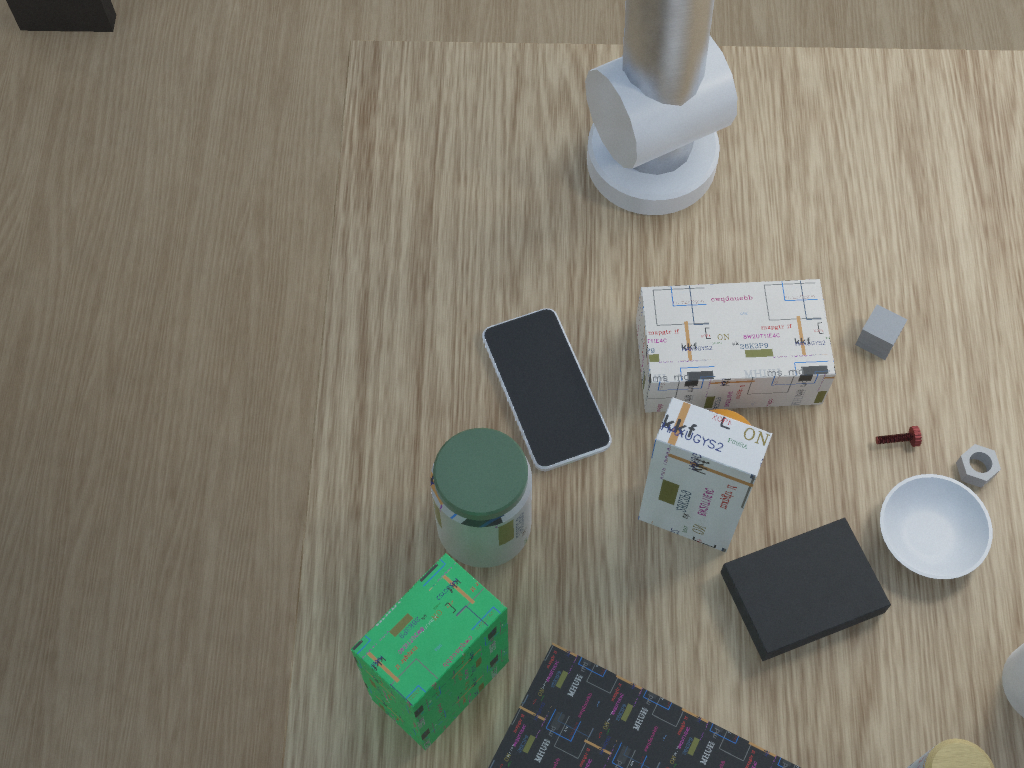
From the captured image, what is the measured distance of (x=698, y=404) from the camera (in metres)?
1.308

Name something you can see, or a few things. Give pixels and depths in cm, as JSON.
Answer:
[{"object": "jar", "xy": [482, 497], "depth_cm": 114.4}, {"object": "box", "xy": [701, 474], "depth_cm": 113.2}]

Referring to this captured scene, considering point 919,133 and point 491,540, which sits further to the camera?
point 919,133

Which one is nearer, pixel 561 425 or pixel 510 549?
pixel 510 549

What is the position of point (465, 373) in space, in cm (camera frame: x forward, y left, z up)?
(133.9, 4.5, 1.0)

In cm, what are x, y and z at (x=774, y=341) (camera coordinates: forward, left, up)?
(127.9, -24.0, 3.9)

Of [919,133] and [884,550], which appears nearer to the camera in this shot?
[884,550]

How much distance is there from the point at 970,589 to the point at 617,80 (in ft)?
1.838

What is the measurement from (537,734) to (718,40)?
154.9 centimetres

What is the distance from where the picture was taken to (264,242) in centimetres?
222.5

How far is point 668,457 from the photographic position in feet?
3.705

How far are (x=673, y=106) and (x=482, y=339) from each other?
11.21 inches

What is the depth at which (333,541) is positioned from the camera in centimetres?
126.5

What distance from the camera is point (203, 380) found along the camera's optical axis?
2118mm

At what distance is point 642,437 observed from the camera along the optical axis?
4.293 feet

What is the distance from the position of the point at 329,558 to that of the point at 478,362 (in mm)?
237

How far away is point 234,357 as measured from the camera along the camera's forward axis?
7.005ft

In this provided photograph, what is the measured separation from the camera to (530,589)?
1.244 meters
